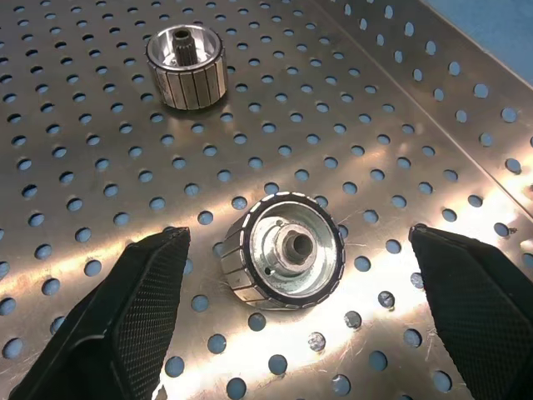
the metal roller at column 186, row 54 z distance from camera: 17.0 cm
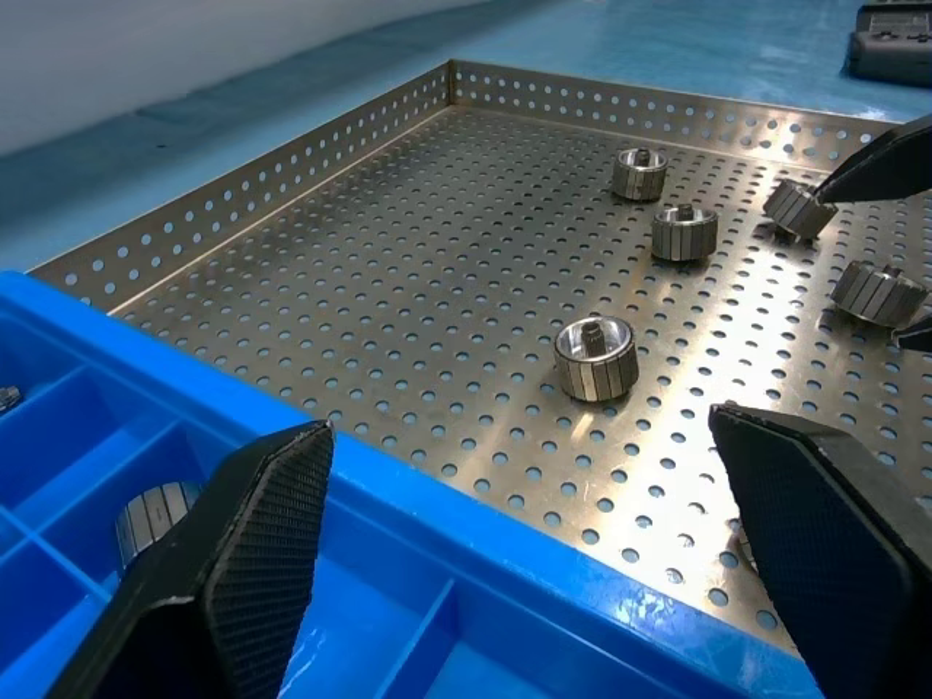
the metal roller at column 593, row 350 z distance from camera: 25.3 cm
